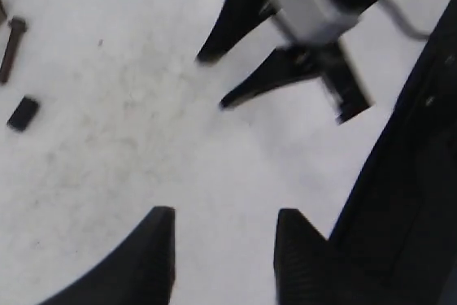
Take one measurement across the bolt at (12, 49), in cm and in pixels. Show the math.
Actual size ≈ 7.4 cm
Edges: (6, 82), (19, 17)
Size in the image = √((19 - 6)² + (82 - 17)²) = 66 px
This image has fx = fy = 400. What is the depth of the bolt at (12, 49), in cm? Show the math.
Depth = focal length × actual size / size in the image = 400 × 7.4 / 66 = 44.8 cm
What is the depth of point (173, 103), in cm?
44.6
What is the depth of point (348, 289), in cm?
7.6
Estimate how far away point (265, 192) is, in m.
0.438
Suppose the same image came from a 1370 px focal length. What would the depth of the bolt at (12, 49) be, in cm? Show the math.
Depth = focal length × actual size / size in the image = 1370 × 7.4 / 66 = 153.6 cm
